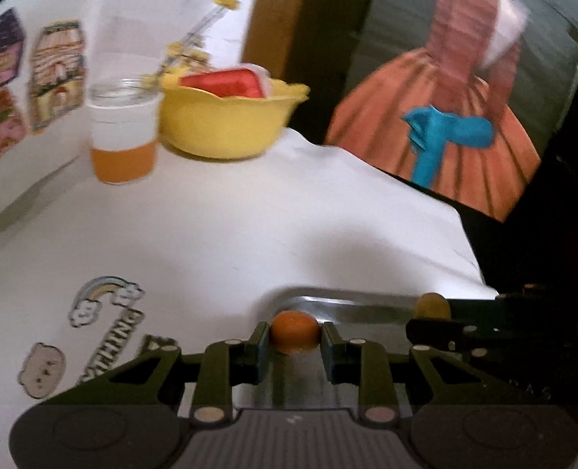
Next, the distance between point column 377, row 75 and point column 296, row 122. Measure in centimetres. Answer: Close to 23.5 centimetres.
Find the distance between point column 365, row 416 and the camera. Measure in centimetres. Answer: Around 5.4 centimetres.
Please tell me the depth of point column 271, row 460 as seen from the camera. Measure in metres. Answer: 0.042 metres from the camera.
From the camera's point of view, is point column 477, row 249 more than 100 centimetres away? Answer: no
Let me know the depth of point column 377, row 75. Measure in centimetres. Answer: It's roughly 58.5 centimetres from the lens.
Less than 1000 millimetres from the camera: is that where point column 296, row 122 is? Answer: yes
